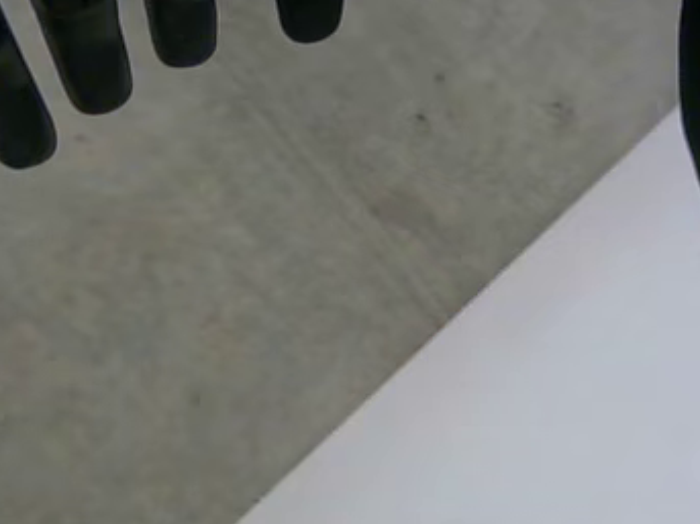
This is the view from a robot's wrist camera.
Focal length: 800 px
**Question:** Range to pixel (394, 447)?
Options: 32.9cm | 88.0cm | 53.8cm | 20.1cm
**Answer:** 53.8cm

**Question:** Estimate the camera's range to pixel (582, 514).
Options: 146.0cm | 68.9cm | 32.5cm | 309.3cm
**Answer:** 32.5cm

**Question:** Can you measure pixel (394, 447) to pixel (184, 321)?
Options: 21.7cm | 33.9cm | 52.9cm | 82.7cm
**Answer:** 21.7cm

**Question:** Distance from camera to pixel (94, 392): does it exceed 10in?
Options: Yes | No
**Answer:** Yes

